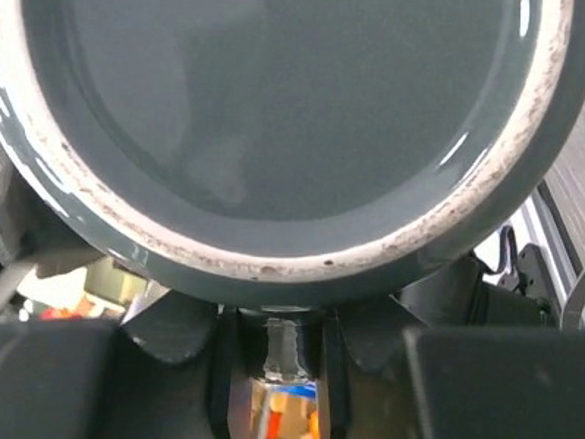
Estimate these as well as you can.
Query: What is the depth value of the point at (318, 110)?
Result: 81 mm
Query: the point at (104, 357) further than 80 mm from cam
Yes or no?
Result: no
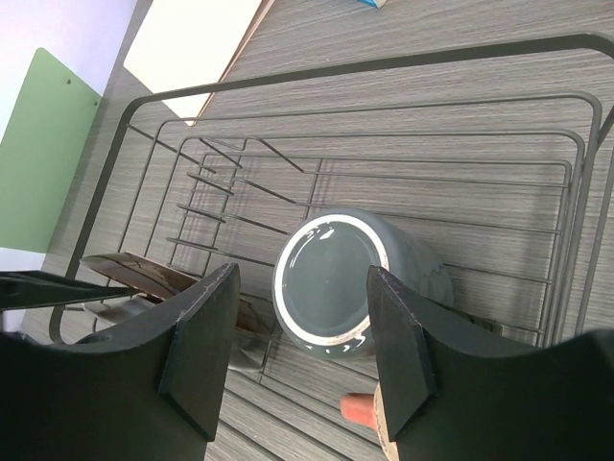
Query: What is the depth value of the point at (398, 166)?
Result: 320 mm
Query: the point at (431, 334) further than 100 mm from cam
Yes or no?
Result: no
